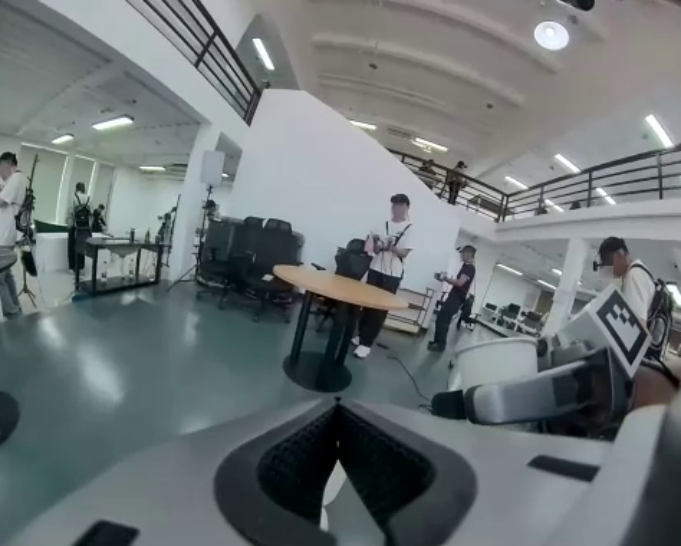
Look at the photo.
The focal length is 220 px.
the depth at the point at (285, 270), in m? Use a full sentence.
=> The camera is separated from the point at (285, 270) by 1.39 m.
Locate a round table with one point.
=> (334, 289)
